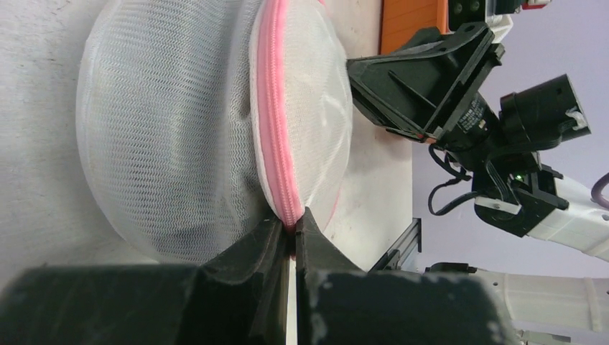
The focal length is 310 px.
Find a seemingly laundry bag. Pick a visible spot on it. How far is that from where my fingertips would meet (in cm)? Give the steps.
Where the fingertips would meet: at (292, 211), depth ≈ 14.9 cm
Seemingly laundry bag: at (164, 118), depth ≈ 10.5 cm
Ahead = object depth − fingertip depth = 10.5 − 14.9 = -4.4 cm
Right of the fingertips ≈ -4.2 cm
Down from the fingertips ≈ -3.6 cm
Total distance = √(ahead² + right² + down²) = √((-4.4)² + (-4.2)² + (-3.6)²) = 7.1 cm
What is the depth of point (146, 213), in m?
0.12
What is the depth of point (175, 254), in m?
0.13
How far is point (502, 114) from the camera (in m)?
0.29
